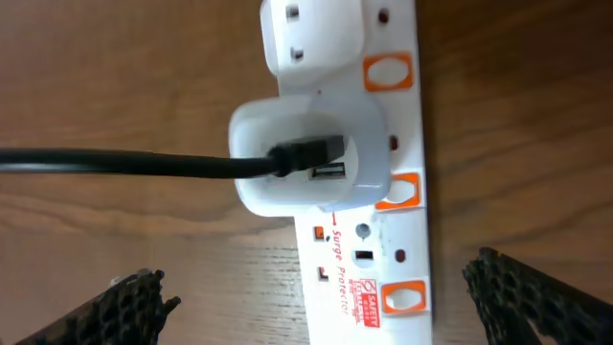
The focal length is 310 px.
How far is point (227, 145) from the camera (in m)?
0.20
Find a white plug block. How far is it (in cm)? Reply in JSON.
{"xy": [311, 28], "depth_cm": 14.0}
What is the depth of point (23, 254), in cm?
29.2
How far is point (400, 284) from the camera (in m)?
0.15
